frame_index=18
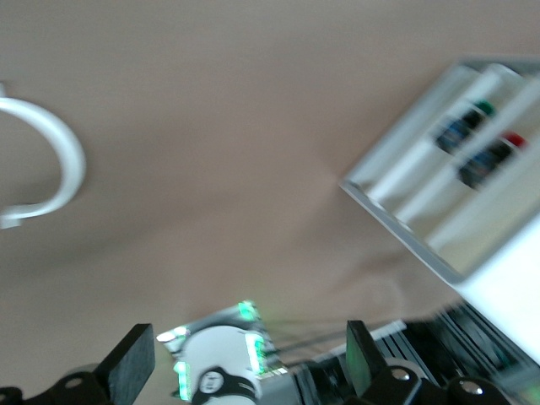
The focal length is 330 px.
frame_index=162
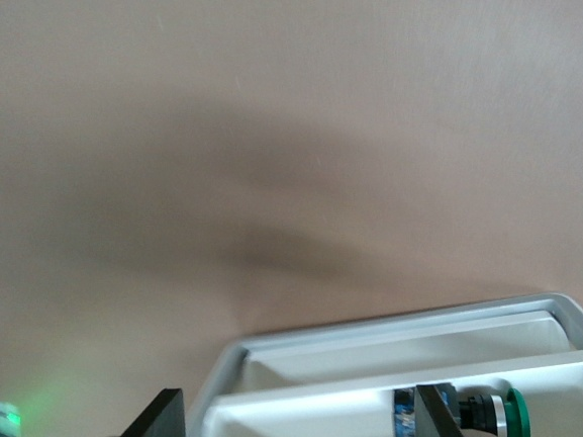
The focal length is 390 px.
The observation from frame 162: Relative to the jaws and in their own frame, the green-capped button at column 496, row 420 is 11.2 cm to the right, 4.8 cm down and 6.6 cm forward.
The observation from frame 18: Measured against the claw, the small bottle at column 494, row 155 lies right.
